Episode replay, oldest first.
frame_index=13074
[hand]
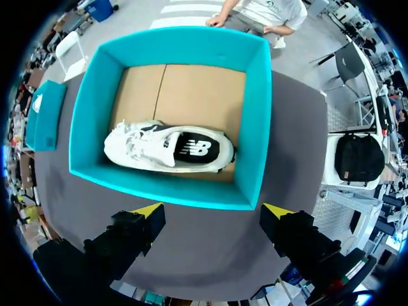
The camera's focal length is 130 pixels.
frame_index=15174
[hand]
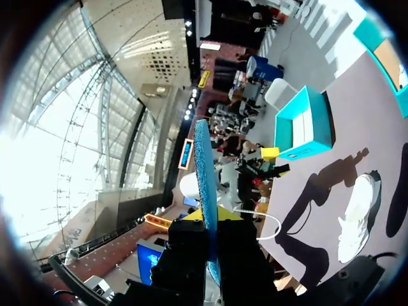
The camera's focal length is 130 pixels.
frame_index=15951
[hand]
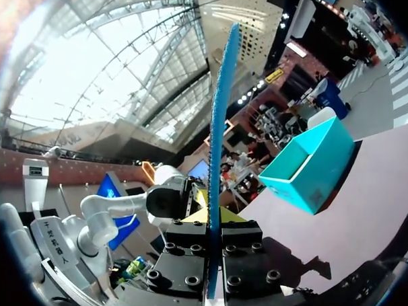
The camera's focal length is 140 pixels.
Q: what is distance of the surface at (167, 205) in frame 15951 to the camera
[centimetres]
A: approximately 27.0cm
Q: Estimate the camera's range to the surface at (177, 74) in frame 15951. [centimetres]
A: approximately 507.8cm
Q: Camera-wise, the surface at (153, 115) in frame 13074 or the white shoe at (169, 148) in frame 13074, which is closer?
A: the white shoe at (169, 148) in frame 13074
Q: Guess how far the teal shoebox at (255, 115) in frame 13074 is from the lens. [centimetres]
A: approximately 21.3cm
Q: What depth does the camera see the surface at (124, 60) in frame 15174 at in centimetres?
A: approximately 366.3cm
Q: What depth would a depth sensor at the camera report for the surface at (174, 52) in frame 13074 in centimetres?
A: approximately 22.7cm
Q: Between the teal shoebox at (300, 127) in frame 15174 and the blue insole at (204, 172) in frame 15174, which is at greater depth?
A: the teal shoebox
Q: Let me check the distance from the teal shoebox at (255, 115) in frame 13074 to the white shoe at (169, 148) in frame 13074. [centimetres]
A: approximately 15.0cm
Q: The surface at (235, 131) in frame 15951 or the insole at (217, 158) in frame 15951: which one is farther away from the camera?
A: the surface at (235, 131) in frame 15951
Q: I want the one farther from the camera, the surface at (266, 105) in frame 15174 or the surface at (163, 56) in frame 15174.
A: the surface at (163, 56) in frame 15174
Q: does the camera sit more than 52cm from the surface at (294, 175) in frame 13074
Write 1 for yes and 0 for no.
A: 0
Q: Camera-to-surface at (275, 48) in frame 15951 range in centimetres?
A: approximately 445.1cm
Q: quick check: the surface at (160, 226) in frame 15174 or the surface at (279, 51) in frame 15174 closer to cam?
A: the surface at (279, 51) in frame 15174
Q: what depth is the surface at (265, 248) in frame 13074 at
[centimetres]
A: approximately 34.2cm
